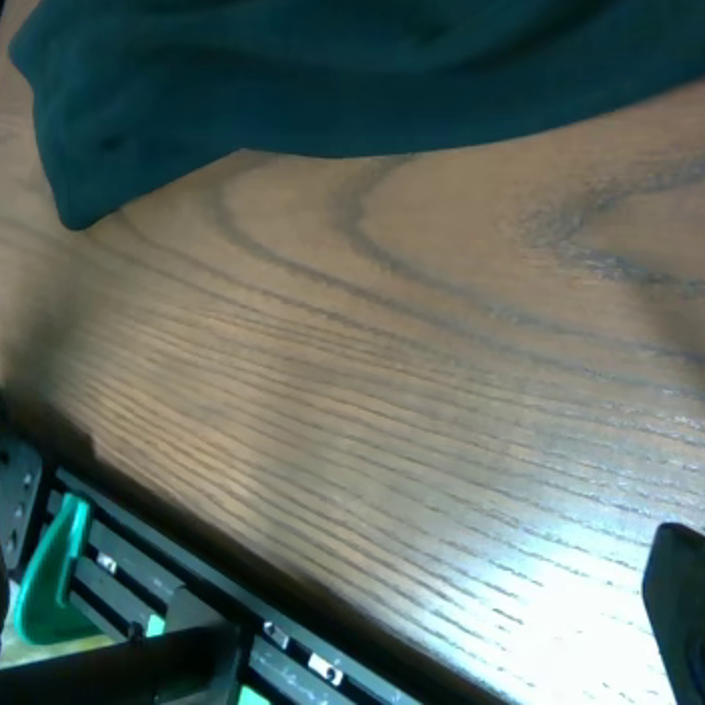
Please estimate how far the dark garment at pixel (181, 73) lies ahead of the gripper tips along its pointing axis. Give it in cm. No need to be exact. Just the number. 29
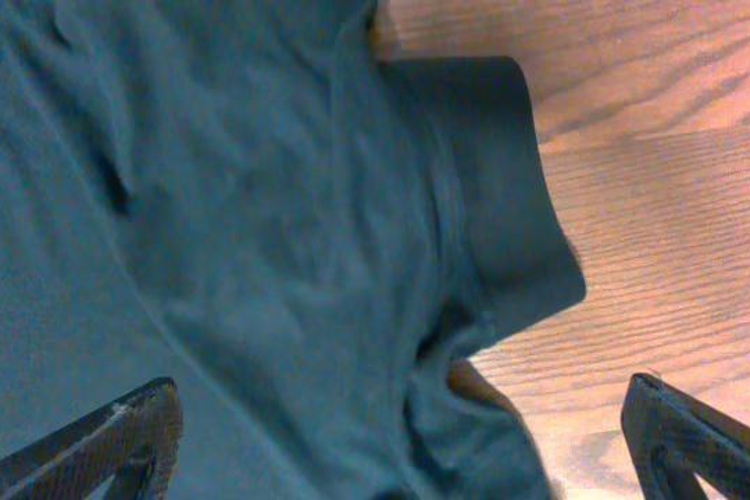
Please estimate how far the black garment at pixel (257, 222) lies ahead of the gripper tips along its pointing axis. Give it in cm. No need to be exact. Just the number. 18
